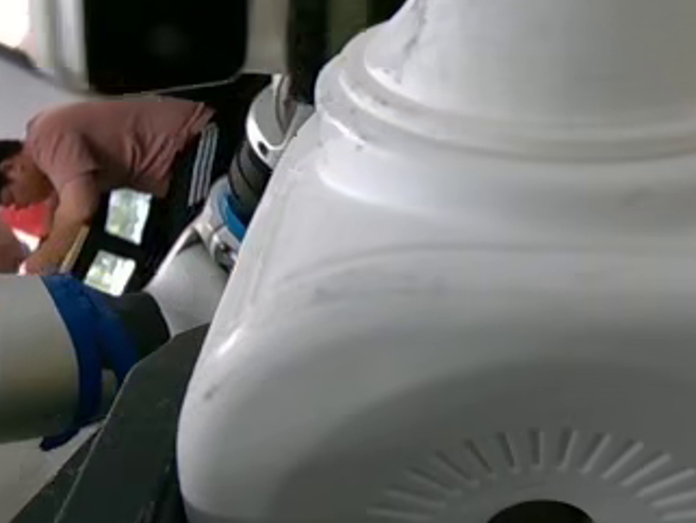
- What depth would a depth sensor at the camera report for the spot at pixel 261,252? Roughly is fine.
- roughly 0.07 m
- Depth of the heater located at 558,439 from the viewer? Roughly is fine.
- roughly 0.06 m
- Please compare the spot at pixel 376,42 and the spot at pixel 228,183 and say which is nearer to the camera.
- the spot at pixel 376,42
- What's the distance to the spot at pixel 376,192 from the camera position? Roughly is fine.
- roughly 0.06 m
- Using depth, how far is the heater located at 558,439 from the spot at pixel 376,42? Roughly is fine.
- roughly 0.04 m
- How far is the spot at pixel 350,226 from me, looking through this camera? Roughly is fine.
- roughly 0.06 m
